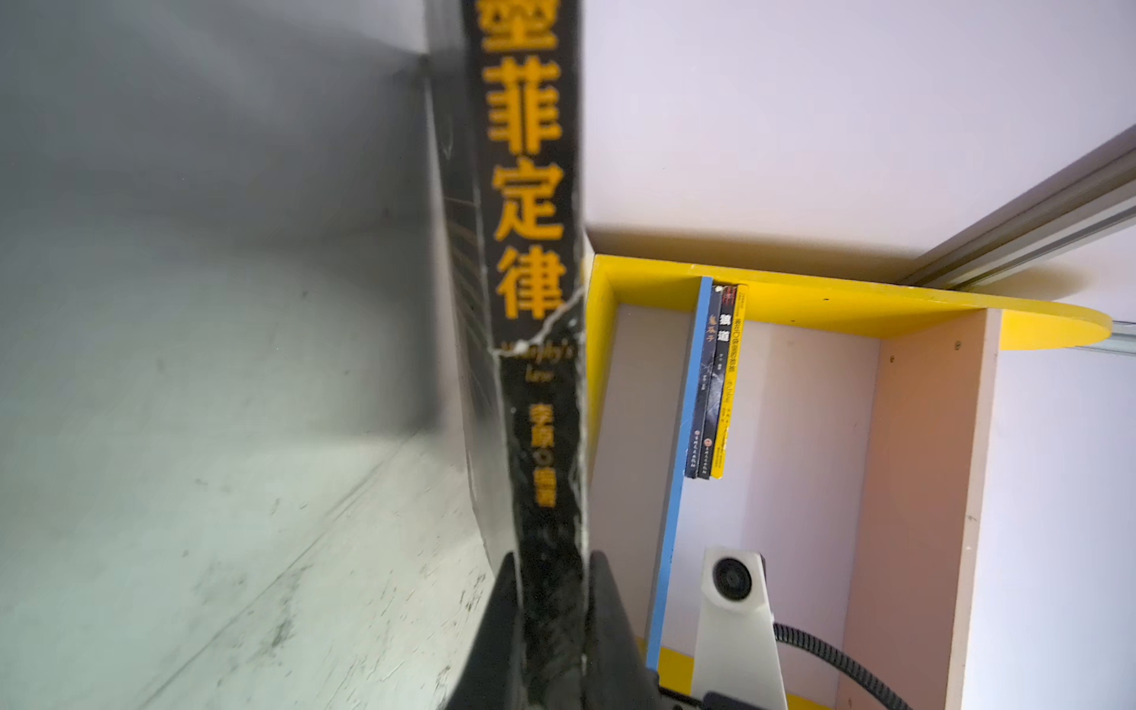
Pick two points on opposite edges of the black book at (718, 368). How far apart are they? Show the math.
True span ≈ 20.5 cm
Opposite edges: (703, 478), (730, 286)
Apparent span = √((730 - 703)² + (478 - 286)²) = 194 px
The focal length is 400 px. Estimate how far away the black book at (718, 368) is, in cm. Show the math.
Depth = focal length · true span / apparent span = 400 · 20.5 / 194 = 42.3 cm
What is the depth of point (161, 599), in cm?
10.0
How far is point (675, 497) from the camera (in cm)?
44.2
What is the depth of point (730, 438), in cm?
61.5
